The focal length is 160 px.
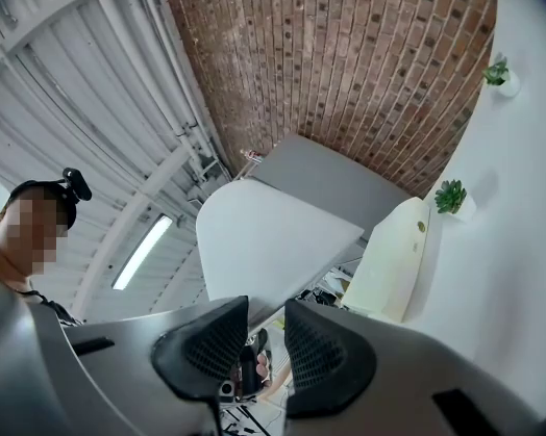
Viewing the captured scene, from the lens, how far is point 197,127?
1.459 m

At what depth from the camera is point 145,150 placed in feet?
4.742

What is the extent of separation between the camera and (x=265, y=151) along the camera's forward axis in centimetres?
162.3

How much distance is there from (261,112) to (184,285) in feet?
14.656

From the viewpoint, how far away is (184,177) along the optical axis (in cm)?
222.9

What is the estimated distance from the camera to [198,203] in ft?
7.814

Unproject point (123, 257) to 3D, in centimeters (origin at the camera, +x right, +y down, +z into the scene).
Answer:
(-223.4, 58.8, 177.2)

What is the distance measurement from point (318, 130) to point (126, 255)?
9.548 feet

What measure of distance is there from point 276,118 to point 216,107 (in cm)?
75.7

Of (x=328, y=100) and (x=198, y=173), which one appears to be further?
(x=198, y=173)

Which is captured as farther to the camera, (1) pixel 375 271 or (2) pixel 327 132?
(2) pixel 327 132

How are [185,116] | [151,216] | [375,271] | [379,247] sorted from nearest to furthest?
[375,271] < [379,247] < [185,116] < [151,216]

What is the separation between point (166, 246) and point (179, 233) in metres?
0.352

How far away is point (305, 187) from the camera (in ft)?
2.968

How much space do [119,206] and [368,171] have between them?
2.547 meters

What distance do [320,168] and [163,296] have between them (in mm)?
4260

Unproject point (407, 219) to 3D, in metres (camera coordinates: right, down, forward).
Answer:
(0.352, 0.001, 0.344)

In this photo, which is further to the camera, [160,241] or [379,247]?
[160,241]

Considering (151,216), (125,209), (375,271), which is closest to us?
(375,271)

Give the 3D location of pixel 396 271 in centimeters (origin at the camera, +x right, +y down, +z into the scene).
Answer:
(27.4, 11.6, 29.1)

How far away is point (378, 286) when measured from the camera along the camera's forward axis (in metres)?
0.326

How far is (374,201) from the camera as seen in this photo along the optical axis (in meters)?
0.865

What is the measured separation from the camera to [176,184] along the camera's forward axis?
215.8cm
